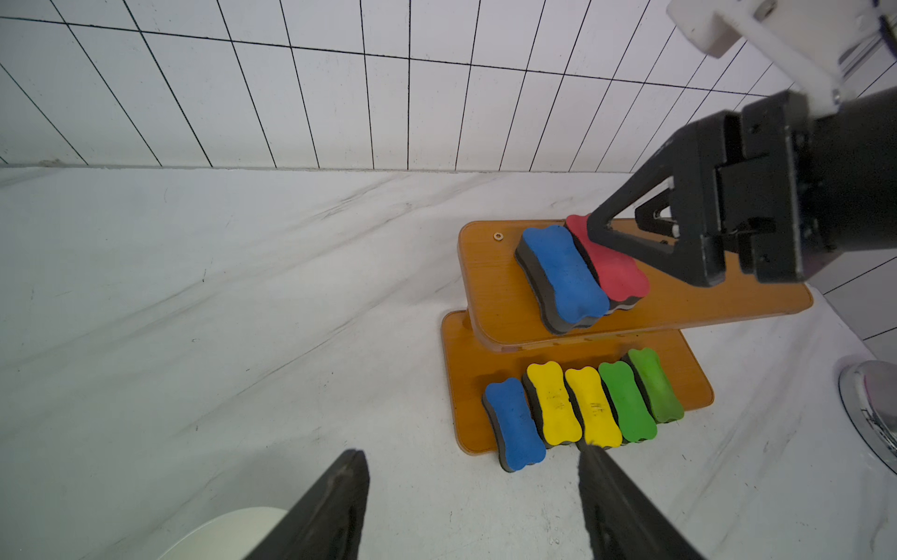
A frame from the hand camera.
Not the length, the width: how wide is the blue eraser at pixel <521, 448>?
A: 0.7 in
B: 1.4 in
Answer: B
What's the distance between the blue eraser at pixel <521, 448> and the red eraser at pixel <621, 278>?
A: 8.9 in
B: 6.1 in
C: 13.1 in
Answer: B
